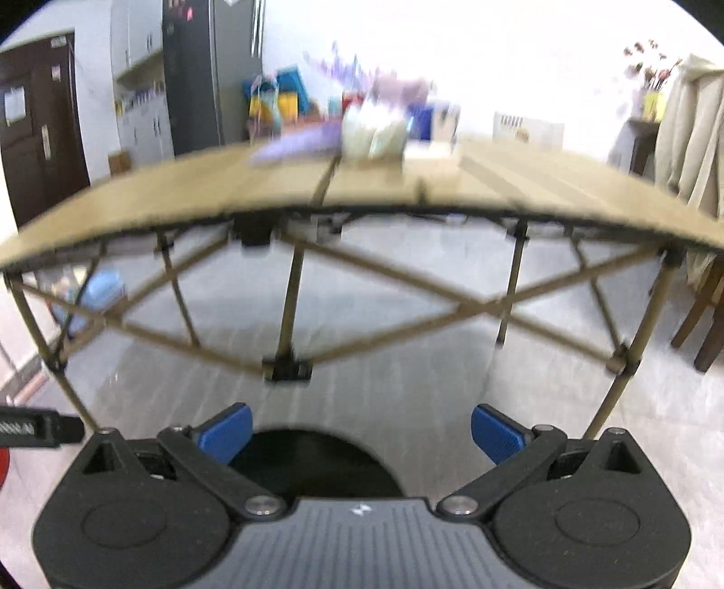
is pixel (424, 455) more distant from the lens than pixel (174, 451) yep
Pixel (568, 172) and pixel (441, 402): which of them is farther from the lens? pixel (441, 402)
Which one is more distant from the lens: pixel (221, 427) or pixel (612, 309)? pixel (612, 309)
